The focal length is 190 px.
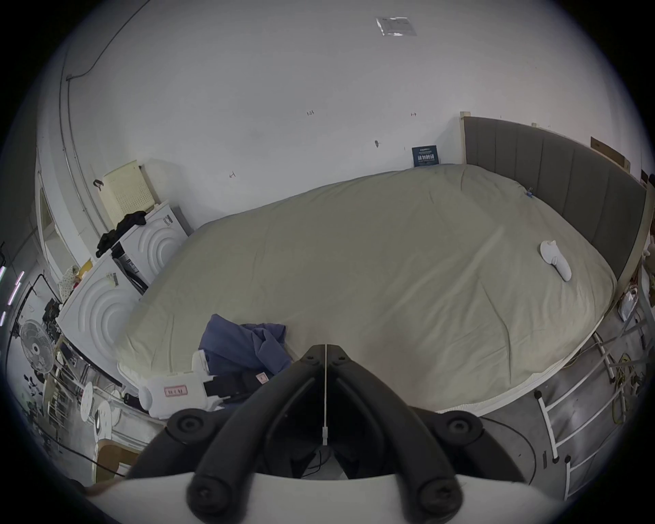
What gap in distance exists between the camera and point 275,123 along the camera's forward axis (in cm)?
95.7

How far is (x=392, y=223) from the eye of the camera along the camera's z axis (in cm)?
59.5

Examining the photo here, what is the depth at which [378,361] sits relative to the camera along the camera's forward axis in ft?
0.973

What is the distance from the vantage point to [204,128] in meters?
0.938

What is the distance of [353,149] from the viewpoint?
1049mm

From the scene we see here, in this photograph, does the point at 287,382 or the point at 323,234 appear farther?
the point at 323,234

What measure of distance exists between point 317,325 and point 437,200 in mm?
613

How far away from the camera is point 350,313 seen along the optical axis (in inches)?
15.37

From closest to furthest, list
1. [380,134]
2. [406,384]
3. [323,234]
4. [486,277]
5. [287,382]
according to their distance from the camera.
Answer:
[287,382]
[406,384]
[486,277]
[323,234]
[380,134]

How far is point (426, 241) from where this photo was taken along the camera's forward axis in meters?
0.486

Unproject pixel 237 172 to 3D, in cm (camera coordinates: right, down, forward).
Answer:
(-62.0, -62.1, 114.9)

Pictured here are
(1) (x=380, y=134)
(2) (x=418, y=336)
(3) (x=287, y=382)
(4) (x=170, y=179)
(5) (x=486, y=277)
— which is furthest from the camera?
(4) (x=170, y=179)

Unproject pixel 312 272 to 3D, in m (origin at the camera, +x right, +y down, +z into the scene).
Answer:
(-0.041, 0.027, 0.518)

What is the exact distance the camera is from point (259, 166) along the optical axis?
3.704 ft

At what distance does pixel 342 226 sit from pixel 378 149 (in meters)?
0.727

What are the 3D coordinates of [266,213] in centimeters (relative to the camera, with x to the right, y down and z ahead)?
(-33.5, -27.1, 101.6)

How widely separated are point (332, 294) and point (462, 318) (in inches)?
11.17

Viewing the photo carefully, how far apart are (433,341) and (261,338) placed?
1.025 ft

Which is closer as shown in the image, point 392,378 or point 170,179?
point 392,378

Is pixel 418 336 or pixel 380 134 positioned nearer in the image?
pixel 418 336

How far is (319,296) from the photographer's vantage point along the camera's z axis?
0.448 m

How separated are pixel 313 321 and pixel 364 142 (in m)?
1.083

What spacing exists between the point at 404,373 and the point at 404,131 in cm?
124.1
